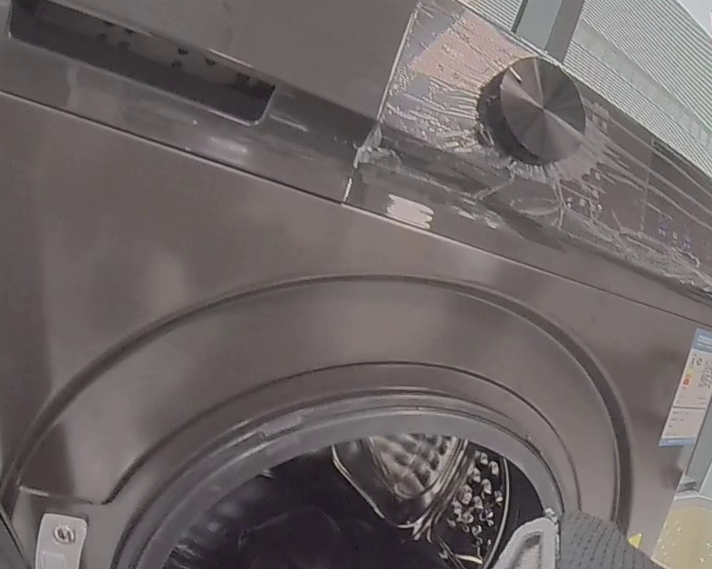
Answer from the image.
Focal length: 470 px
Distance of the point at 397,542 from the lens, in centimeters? 51.3
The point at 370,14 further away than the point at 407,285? No
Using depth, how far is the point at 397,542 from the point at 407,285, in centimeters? 40.1
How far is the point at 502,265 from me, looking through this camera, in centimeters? 24.6
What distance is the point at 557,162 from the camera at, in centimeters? 23.7
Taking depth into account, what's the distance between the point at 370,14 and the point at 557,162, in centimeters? 12.5
